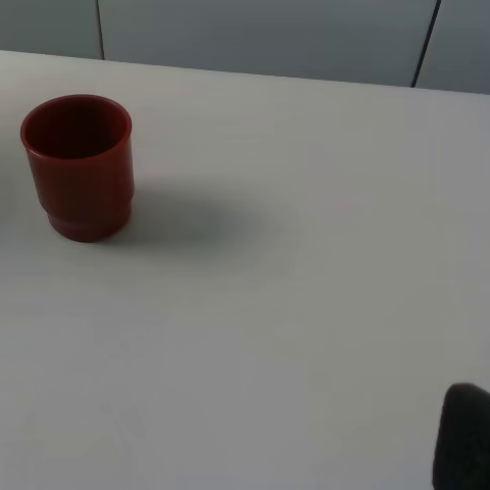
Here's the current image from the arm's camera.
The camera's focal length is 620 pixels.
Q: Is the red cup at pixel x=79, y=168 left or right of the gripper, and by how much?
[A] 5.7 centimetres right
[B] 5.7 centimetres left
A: B
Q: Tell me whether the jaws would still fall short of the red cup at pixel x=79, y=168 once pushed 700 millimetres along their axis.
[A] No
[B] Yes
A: A
